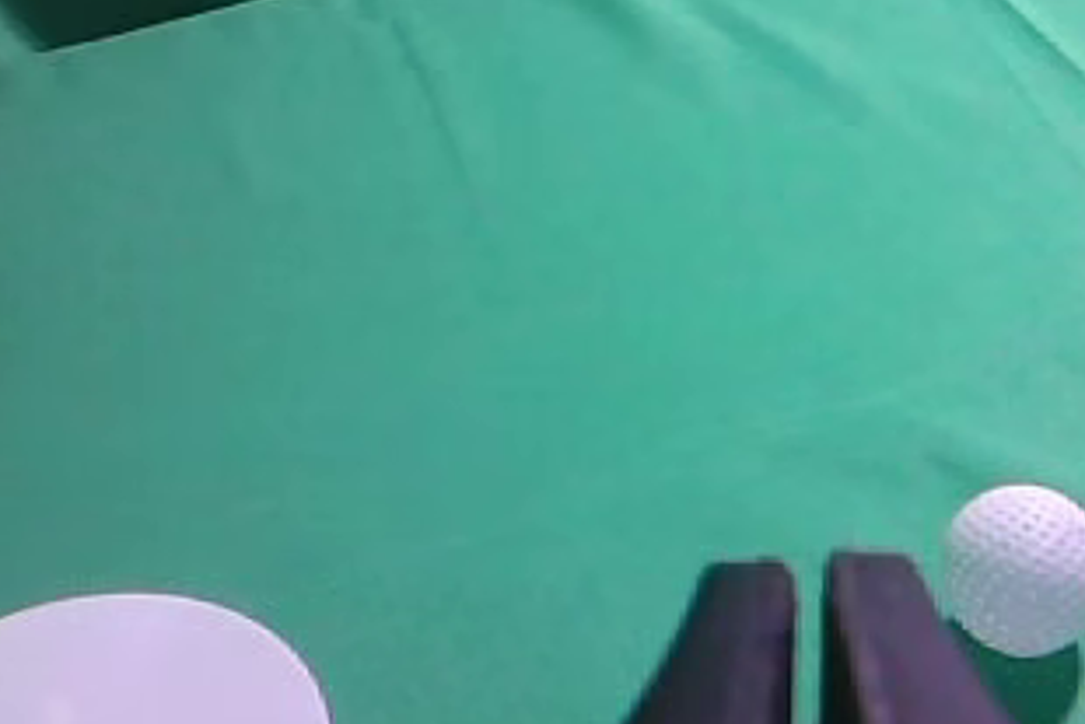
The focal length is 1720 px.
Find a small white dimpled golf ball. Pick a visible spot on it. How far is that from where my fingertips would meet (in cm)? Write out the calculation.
Where the fingertips would meet: pixel (816, 688), depth ≈ 12.0 cm
Small white dimpled golf ball: pixel (1030, 564), depth ≈ 39.6 cm
Ahead = object depth − fingertip depth = 39.6 − 12.0 = 27.6 cm
Right of the fingertips ≈ 5.5 cm
Down from the fingertips ≈ 4.4 cm
Straight-line distance = √(ahead² + right² + down²) = √(27.6² + 5.5² + 4.4²) = 28.5 cm
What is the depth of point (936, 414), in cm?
49.3
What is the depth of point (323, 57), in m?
0.707
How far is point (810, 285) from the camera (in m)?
0.550
